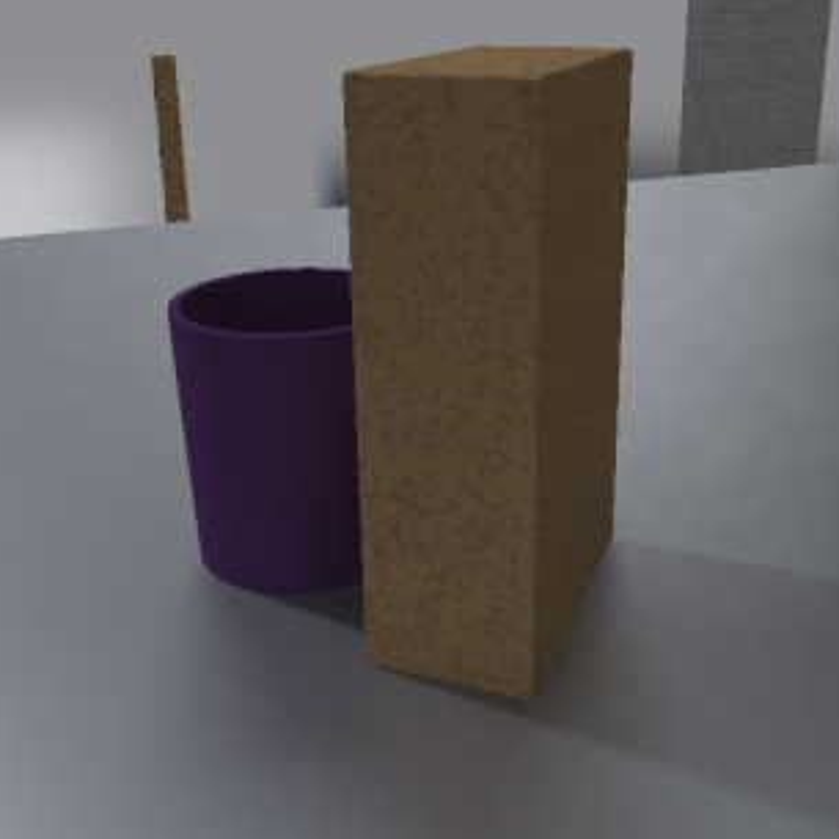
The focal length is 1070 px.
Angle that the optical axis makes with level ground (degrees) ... 23
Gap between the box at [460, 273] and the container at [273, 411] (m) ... 0.013
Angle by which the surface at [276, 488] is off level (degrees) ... 88
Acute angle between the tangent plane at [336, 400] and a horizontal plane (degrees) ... 88
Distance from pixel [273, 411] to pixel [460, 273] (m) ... 0.092
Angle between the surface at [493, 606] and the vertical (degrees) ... 0
